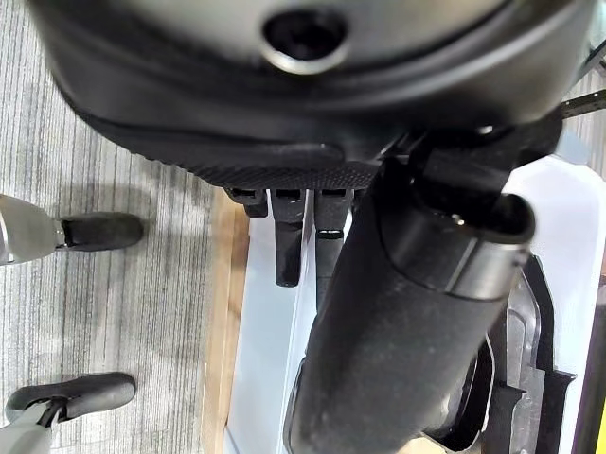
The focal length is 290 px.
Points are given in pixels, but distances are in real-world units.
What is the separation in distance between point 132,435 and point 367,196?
72.8 centimetres

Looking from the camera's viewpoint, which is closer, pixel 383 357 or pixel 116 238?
pixel 383 357

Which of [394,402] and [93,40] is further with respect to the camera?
[394,402]

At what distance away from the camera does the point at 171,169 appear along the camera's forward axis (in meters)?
0.538

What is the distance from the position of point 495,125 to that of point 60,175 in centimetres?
63.7

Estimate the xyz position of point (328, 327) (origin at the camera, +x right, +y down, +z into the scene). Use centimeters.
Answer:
(0.2, 2.2, 7.0)

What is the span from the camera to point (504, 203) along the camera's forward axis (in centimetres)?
6.1

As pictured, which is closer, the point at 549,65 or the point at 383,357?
the point at 549,65

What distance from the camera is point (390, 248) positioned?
0.184ft

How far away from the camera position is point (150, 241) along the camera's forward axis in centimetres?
53.5

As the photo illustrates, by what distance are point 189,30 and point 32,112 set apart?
63.8 centimetres

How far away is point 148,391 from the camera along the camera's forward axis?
1.821 feet

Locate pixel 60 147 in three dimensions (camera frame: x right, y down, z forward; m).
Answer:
(-0.436, -0.154, 0.472)

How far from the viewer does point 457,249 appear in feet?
0.170

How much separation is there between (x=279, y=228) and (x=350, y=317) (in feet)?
0.352

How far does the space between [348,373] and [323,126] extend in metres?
0.054

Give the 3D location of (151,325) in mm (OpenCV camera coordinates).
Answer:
(-325, 170, 549)

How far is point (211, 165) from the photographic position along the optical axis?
68 mm

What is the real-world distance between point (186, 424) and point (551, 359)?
662 millimetres

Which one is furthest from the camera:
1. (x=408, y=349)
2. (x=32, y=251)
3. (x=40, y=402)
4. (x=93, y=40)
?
(x=40, y=402)

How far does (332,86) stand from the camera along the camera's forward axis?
4.5cm

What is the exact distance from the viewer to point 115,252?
51.5 cm

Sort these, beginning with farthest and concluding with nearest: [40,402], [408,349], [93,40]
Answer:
[40,402] → [408,349] → [93,40]
